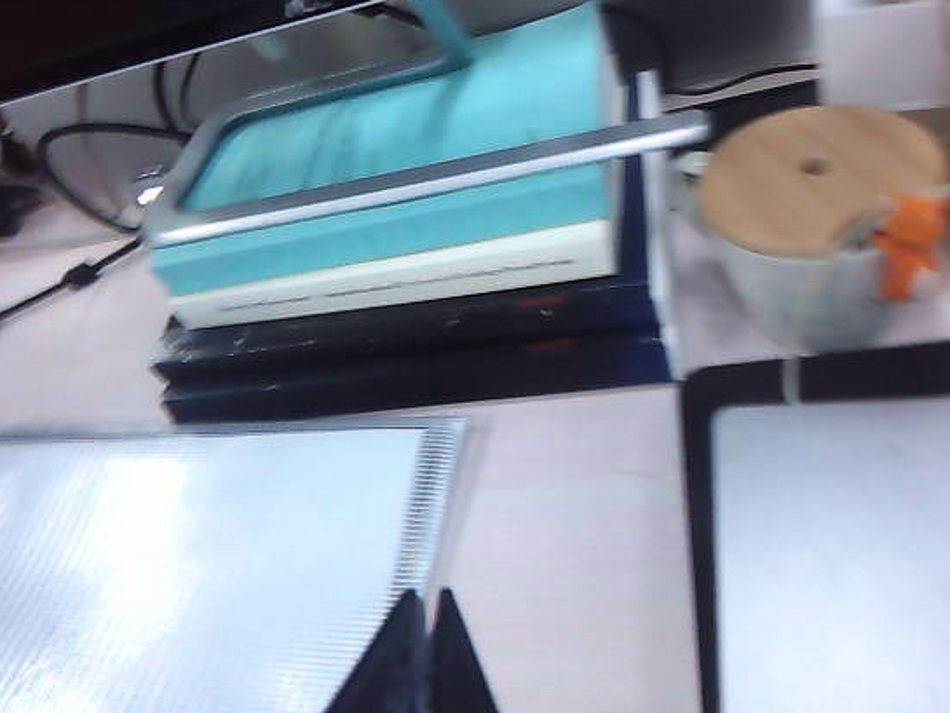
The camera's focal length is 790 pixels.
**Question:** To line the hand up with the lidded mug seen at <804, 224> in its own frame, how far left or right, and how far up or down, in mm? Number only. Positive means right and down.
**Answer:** (128, 68)

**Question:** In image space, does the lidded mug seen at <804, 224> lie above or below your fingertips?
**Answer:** above

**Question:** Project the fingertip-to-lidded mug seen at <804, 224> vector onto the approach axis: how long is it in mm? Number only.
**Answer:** 239

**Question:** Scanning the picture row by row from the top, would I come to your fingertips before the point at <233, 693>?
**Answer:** yes

